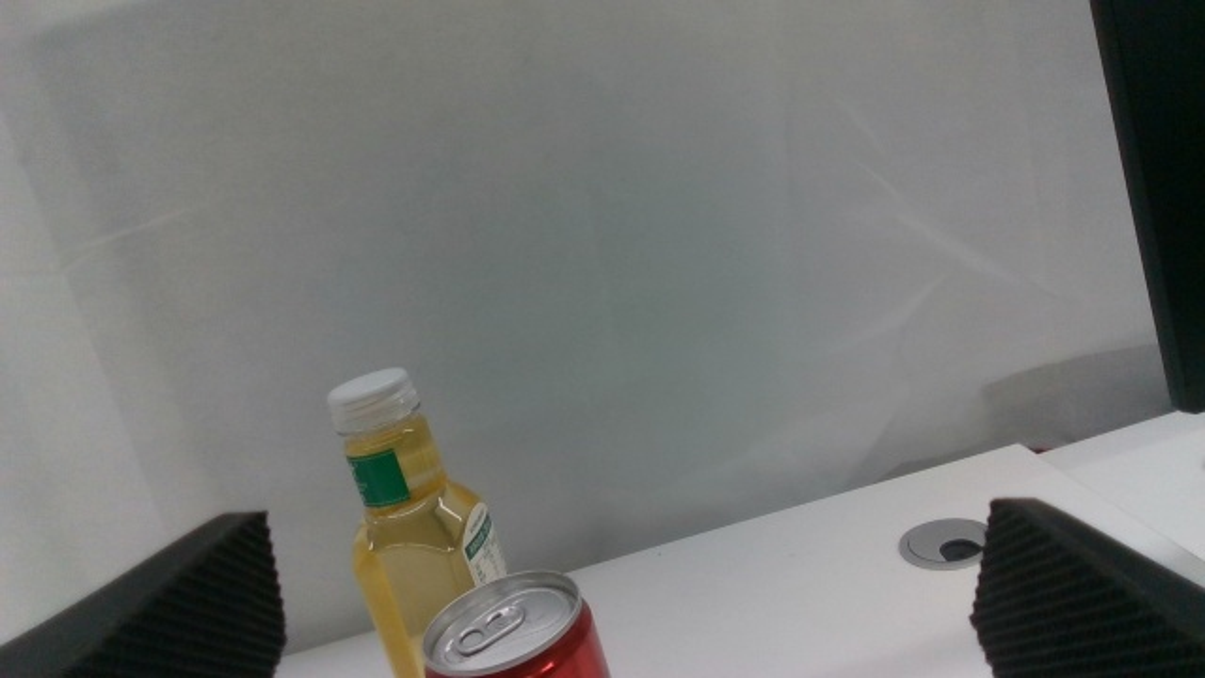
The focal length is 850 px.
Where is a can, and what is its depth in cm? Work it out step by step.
Location: (518, 637)
Endpoints: (430, 624), (594, 624)
Size in pixels = 594 − 430 = 164 px
Actual size ≈ 5.6 cm
Depth = focal length × actual size ÷ size in pixels = 850 × 5.6 ÷ 164 = 29.0 cm
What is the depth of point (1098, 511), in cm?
51.8
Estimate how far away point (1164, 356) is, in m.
0.42
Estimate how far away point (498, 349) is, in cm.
59.9
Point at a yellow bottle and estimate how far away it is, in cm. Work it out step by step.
Location: (407, 537)
Endpoints: (355, 540), (475, 495)
Size in pixels = √((475 − 355)² + (540 − 495)²) = 128 px
Actual size ≈ 6.2 cm
Depth = focal length × actual size ÷ size in pixels = 850 × 6.2 ÷ 128 = 41.2 cm
